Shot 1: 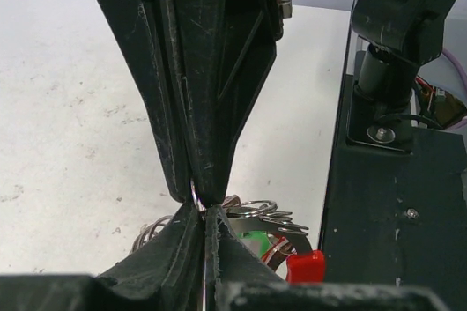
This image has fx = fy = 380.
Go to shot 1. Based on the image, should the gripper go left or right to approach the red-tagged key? Right
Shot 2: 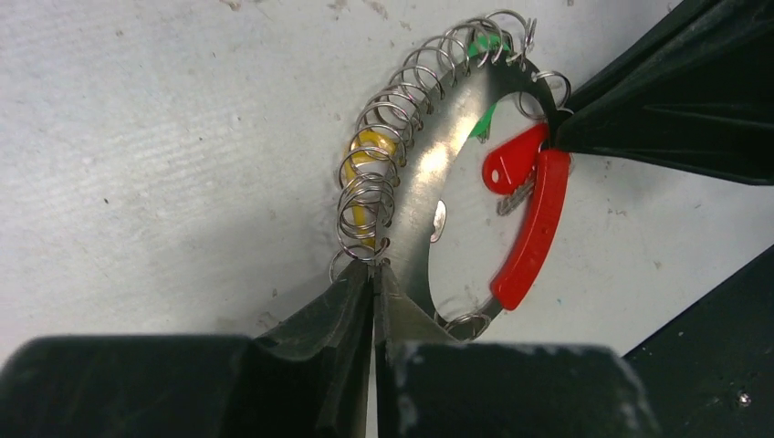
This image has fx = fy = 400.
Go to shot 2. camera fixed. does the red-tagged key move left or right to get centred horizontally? Left
